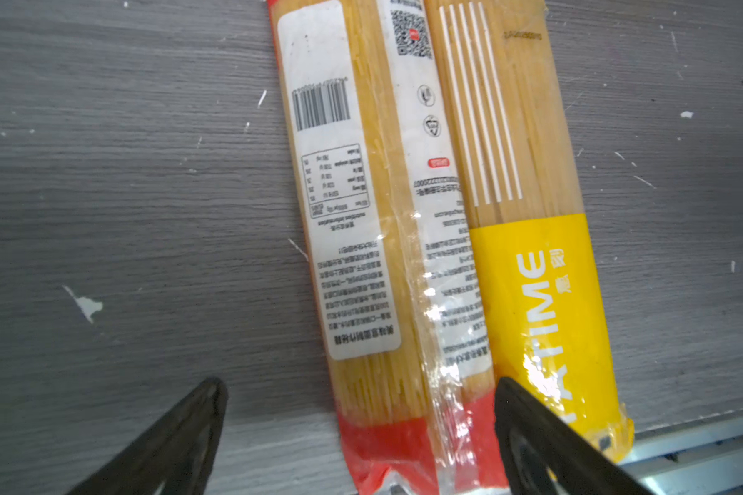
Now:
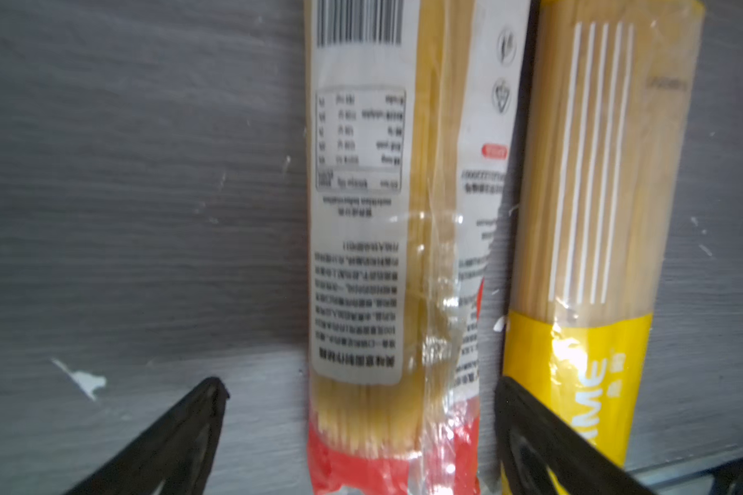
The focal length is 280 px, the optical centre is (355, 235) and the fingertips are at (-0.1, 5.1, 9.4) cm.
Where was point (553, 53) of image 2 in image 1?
[431, 30]
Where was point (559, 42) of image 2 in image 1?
[434, 21]
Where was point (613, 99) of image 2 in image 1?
[481, 48]
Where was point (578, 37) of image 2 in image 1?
[443, 15]
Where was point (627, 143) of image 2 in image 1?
[502, 75]
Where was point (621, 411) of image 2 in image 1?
[579, 308]
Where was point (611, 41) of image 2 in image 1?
[467, 14]
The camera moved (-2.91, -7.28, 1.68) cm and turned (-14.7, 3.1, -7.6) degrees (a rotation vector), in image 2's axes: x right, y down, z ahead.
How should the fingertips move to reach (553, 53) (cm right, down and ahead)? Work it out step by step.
Match in image 1: (431, 30)
Lens distortion: small
Corrected for the turn = (431, 30) rotated by (14.7, -3.1, 7.6) degrees = (471, -88)
Disparity in y = -88 − 53 = -141 px
Pixels from centre = -88 − 235 = -323 px
Depth = (focal length × move down − pixels from centre × move ahead) ÷ disparity = (280 × (-7.28) − (-323) × 1.68) ÷ (-141) = (-2038.4 − (-542.64)) ÷ (-141) = -1495.76 ÷ (-141) = 10.6 cm
Right of the camera ≈ 7.5 cm
Down from the camera ≈ -6.5 cm
From the fingertips = (right, down, depth) − fingertips = (7.5, -6.5, 10.6) − (-0.1, 5.1, 9.4) = (7.6, -11.6, 1.2) cm
If I closed now, would that point be between the fingertips? no
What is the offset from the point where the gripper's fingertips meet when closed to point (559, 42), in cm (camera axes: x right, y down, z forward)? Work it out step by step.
Match in image 1: (434, 21)
Lens distortion: small, but non-square pixels can throw off triangulation
Depth by eye ≈ 11.2 cm
Right of the camera ≈ 8.2 cm
Down from the camera ≈ -7.2 cm
From the fingertips = (right, down, depth) − fingertips = (8.2, -7.2, 11.2) − (-0.1, 5.1, 9.4) = (8.3, -12.3, 1.8) cm
If I closed now, would that point be between the fingertips? no
